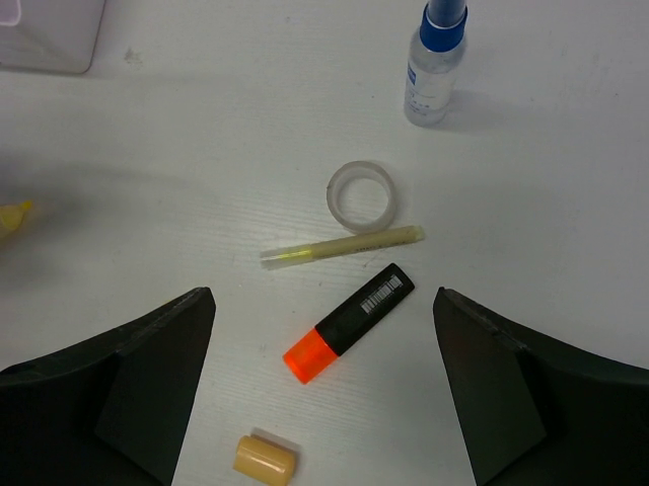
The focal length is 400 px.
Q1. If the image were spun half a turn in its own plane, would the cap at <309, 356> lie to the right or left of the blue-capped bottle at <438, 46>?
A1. Right

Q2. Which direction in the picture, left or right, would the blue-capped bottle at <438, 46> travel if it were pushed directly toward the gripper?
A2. Left

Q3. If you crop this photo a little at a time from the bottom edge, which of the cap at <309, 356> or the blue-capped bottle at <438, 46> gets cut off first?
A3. The cap

